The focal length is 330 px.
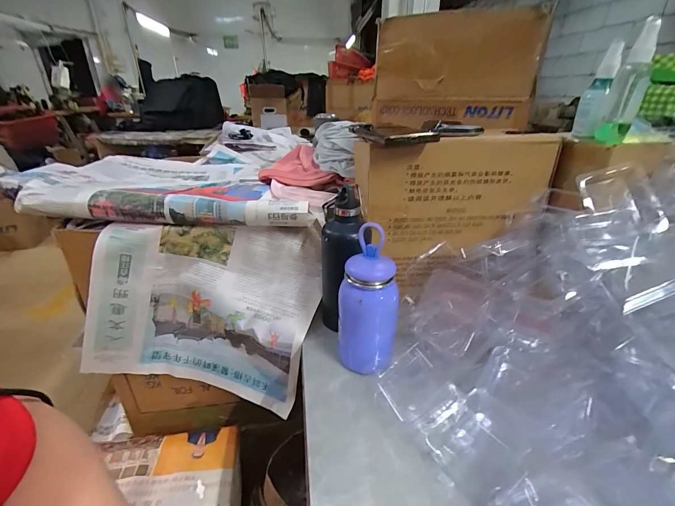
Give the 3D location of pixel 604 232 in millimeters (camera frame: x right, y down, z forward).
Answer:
(308, -23, 379)

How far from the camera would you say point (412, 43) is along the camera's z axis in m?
0.689

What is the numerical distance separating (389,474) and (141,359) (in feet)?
1.468

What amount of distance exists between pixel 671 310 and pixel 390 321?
280 mm

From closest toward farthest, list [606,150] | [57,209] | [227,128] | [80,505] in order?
[80,505] < [606,150] < [57,209] < [227,128]

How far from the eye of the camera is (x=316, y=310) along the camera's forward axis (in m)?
0.523

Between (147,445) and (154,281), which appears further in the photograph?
(147,445)

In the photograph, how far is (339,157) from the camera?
61.3cm

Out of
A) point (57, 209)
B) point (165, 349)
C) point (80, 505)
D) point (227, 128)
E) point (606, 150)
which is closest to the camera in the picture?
point (80, 505)

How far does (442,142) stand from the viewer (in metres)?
0.461

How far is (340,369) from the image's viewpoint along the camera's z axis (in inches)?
17.28

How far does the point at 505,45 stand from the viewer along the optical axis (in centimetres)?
65.7

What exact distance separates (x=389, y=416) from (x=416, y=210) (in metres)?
0.288

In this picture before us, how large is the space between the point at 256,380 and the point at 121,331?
0.757 ft

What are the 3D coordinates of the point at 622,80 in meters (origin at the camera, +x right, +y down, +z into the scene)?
(0.365, -0.220, 0.420)

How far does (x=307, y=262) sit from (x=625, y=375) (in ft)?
1.333

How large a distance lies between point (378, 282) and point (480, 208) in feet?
0.806

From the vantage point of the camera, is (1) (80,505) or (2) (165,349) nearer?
(1) (80,505)

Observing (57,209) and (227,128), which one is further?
(227,128)

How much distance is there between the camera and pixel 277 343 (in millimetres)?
499

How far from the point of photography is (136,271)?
1.650 ft

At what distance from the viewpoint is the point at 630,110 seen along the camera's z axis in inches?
17.34

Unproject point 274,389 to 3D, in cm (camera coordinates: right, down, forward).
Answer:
(-10.3, 22.4, 53.6)
